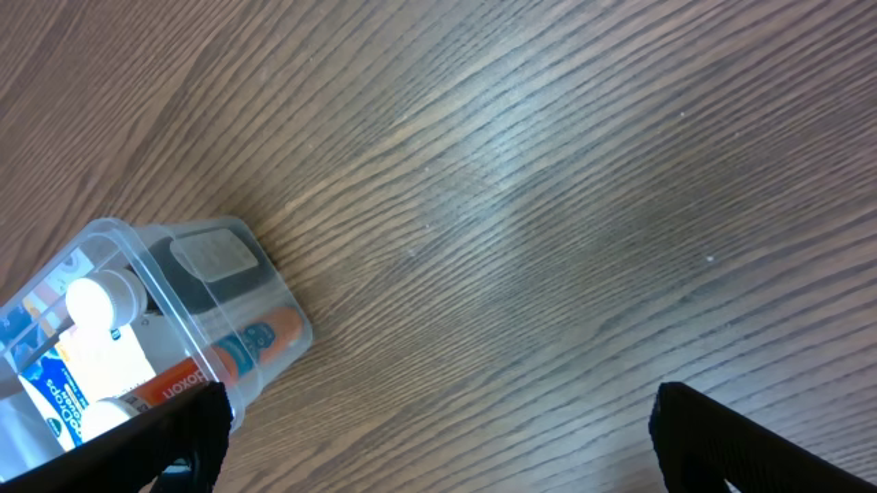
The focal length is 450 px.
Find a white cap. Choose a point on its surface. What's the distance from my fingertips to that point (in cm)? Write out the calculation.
Where the fingertips would meet: pixel (433, 408), depth ≈ 9.5 cm
White cap: pixel (107, 300), depth ≈ 21.3 cm
Ahead = object depth − fingertip depth = 21.3 − 9.5 = 11.8 cm
Right of the fingertips ≈ -15.8 cm
Down from the fingertips ≈ -0.8 cm
Total distance = √(ahead² + right² + down²) = √(11.8² + (-15.8)² + (-0.8)²) = 19.7 cm
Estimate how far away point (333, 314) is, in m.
0.313
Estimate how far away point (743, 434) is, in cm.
6.8
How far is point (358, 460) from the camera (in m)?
0.336
